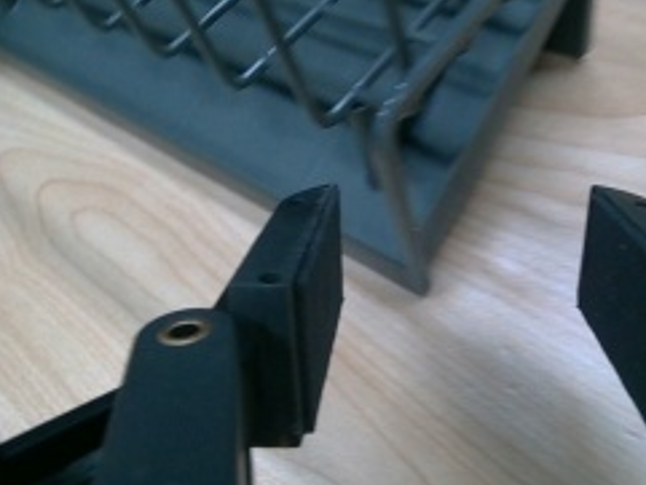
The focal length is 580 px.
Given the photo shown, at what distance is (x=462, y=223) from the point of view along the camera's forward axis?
0.152 metres

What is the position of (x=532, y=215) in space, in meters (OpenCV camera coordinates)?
(0.055, -0.007, 0.147)

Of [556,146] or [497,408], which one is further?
[556,146]

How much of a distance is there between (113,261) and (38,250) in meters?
0.028

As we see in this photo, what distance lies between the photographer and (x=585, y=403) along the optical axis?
12.1 cm

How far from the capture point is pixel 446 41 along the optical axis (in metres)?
0.101

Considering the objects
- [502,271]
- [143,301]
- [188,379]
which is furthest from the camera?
[143,301]

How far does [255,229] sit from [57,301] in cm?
6.0

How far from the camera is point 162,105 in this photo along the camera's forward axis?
187mm

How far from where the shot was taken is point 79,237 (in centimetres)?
19.2

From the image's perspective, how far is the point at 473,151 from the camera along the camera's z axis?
0.137 meters

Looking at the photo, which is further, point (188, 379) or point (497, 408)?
point (497, 408)

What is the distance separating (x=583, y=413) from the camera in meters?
0.120

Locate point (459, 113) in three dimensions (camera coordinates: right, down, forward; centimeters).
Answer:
(3.3, -3.1, 13.6)

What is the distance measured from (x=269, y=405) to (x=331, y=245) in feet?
0.091

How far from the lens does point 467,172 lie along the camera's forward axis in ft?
0.460

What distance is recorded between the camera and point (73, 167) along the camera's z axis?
0.691 ft

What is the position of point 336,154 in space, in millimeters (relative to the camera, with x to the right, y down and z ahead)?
(4, -23, 149)

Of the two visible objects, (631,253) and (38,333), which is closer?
(631,253)

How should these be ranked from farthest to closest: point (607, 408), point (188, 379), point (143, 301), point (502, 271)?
point (143, 301)
point (502, 271)
point (607, 408)
point (188, 379)

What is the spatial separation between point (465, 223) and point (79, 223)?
121 mm

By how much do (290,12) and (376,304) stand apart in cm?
8.6

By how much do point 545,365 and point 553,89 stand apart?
3.37 inches
